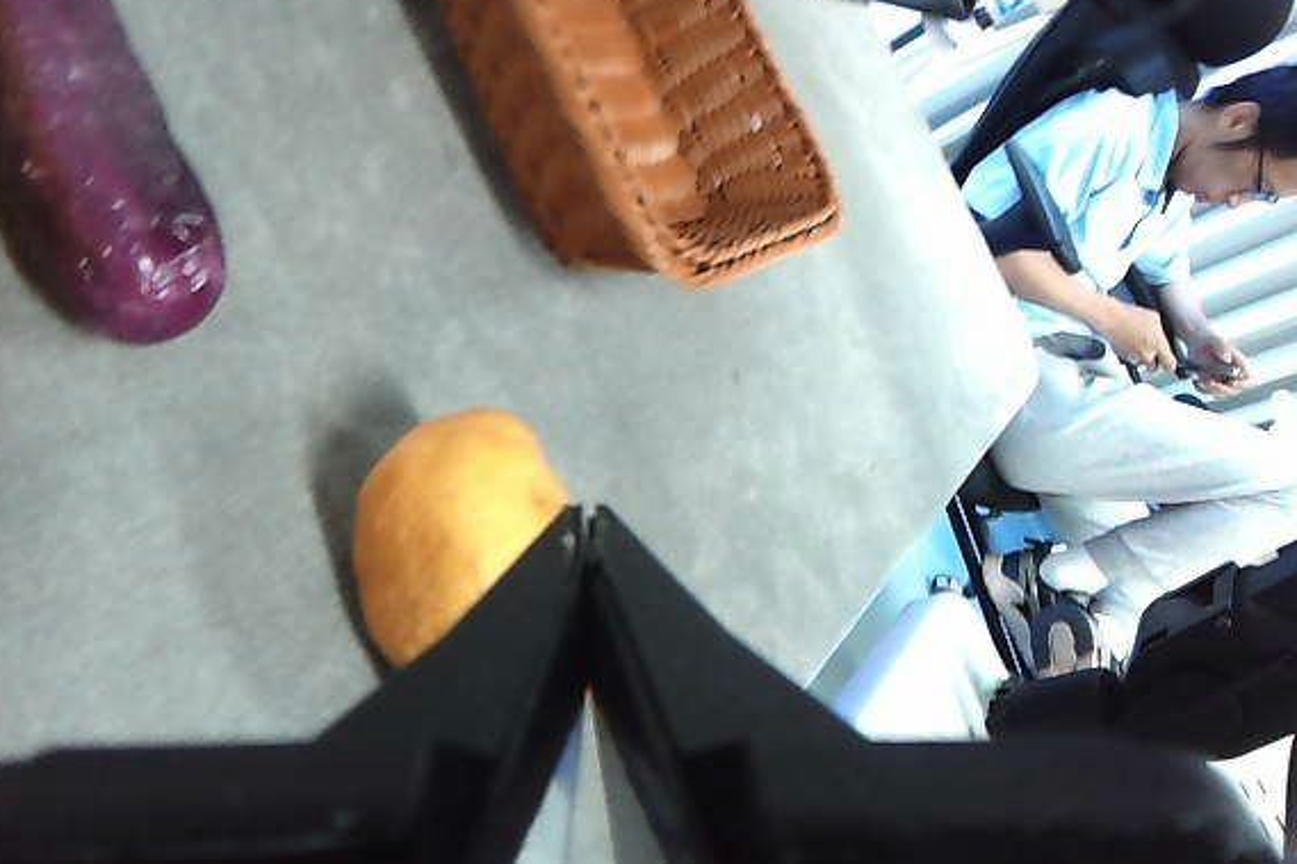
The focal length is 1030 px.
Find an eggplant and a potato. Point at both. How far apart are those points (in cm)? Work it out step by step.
Eggplant: pixel (69, 103), depth ≈ 23.7 cm
Potato: pixel (443, 514), depth ≈ 25.7 cm
Gap in the image plane ≈ 12.7 cm
Depth gap = 25.7 - 23.7 = 2.0 cm
Total distance = √(gap in the image plane² + depth gap²) = √(12.7² + 2.0²) = 12.9 cm
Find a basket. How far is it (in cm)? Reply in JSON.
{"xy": [614, 58], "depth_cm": 48.2}
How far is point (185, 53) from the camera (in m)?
0.31
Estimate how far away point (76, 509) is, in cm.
23.5
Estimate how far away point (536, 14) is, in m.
0.34
